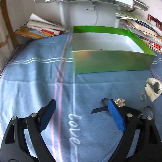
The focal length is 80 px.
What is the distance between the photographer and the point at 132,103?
149mm

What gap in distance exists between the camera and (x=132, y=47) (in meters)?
0.274

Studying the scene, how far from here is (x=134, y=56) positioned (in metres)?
0.154

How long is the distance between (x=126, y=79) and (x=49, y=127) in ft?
0.725

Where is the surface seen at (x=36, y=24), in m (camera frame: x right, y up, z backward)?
(-0.221, 0.274, -0.249)

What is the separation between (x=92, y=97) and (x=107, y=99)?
3.4 centimetres

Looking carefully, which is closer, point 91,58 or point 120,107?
point 120,107

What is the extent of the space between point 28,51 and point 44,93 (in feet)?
0.920

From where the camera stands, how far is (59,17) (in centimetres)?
36.4

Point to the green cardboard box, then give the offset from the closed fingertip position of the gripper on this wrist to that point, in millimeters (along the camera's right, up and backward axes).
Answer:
(111,62), offset (74, 77, -41)

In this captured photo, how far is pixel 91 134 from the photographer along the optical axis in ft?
0.395

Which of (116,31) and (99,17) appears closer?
(116,31)

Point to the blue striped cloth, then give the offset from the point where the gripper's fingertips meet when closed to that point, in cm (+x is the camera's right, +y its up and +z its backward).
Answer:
(31,77), offset (-15.1, 4.2, -6.8)

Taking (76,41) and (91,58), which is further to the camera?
(76,41)

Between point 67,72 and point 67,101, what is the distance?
3.18 inches

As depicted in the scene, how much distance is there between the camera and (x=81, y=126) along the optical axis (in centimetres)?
13.1

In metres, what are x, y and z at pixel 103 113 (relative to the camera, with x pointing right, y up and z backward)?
(0.046, -0.069, -0.143)

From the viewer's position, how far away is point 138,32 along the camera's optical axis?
242 millimetres

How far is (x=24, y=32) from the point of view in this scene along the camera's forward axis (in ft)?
0.963
